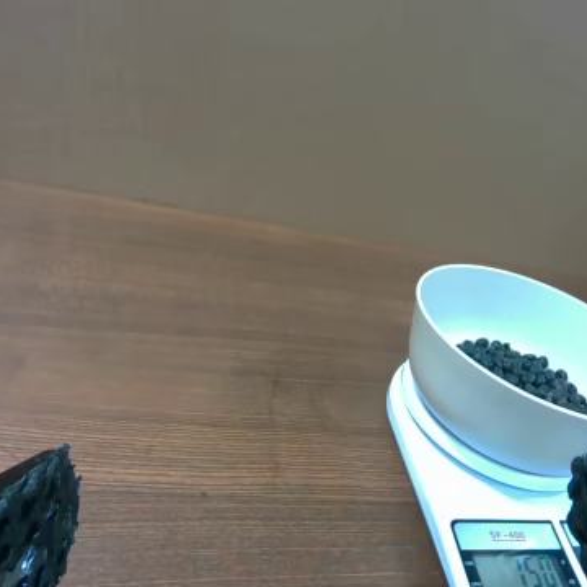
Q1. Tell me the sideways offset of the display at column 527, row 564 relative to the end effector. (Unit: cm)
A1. Approximately 10.2 centimetres right.

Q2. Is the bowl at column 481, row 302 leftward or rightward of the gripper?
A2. Looks like right.

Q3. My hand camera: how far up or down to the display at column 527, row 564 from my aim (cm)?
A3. About 18.0 centimetres down.

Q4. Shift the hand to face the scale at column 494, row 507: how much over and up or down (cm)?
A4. Shift 9.2 centimetres right and 17.2 centimetres down.

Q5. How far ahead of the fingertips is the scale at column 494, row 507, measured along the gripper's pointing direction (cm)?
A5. 14.8 centimetres along the approach axis.

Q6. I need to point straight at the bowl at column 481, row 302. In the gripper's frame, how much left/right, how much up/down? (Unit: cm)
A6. You'd move 11.1 centimetres right and 11.2 centimetres down.

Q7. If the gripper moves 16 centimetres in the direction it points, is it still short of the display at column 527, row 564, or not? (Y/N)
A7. N

